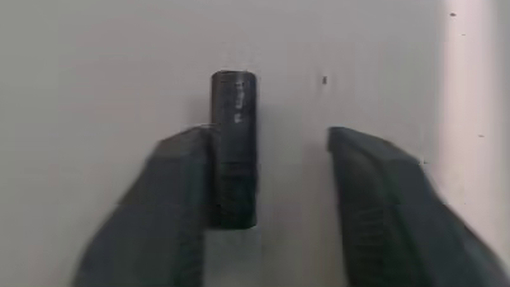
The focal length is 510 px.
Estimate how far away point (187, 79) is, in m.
0.120
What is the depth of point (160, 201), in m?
0.070
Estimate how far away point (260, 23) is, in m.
0.131
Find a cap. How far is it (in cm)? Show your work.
Pixel: (234, 149)
Opposite edges: (233, 71), (233, 229)
Span in the image = 229 − 71 = 158 px
Physical span ≈ 3.1 cm
Depth = focal length × physical span ÷ span in the image = 510 × 3.1 ÷ 158 = 10.0 cm
